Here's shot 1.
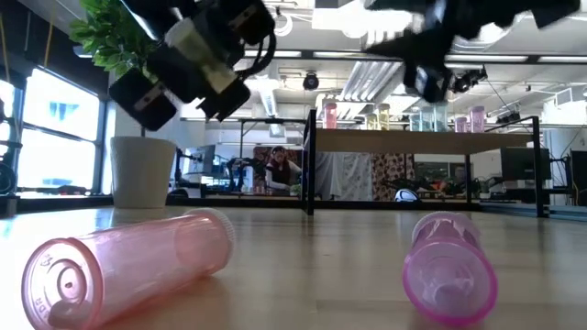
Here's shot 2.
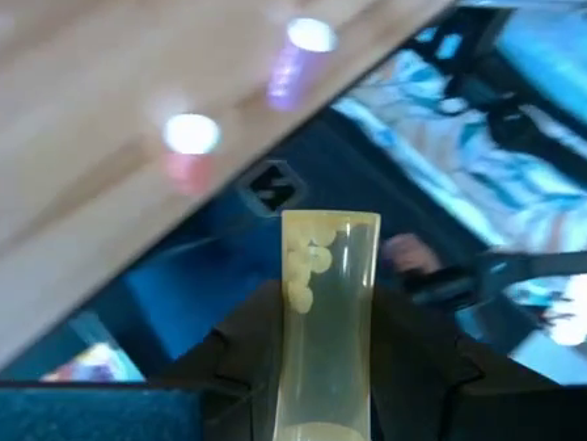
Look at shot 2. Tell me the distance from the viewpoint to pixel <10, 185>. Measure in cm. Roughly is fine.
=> Roughly 21 cm from the viewpoint.
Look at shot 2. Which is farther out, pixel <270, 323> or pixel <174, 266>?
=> Pixel <174, 266>, by depth.
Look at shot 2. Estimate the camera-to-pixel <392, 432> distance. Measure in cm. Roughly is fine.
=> It's about 8 cm away.
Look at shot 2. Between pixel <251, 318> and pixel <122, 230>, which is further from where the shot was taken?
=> Pixel <122, 230>, it's more distant.
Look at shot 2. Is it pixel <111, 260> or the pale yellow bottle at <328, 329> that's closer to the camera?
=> The pale yellow bottle at <328, 329>, it seems.
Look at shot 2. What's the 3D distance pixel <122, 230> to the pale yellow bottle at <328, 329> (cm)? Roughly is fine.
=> That's roughly 26 cm.
